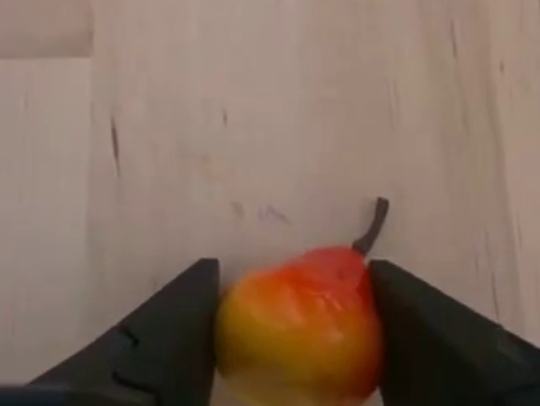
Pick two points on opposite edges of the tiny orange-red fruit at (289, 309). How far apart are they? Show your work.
True size ≈ 2.7 cm
Edge pixels: (219, 306), (375, 313)
Size in the image = √((375 − 219)² + (313 − 306)²) = 156 px
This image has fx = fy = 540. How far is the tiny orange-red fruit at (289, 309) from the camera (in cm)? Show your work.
Distance = focal length × true size ÷ size in the image = 540 × 2.7 ÷ 156 = 9.3 cm
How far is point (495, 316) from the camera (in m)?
0.12
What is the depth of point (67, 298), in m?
0.11
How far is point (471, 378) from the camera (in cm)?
6.4
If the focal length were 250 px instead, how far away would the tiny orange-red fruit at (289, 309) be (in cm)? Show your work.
Distance = focal length × true size ÷ size in the image = 250 × 2.7 ÷ 156 = 4.3 cm
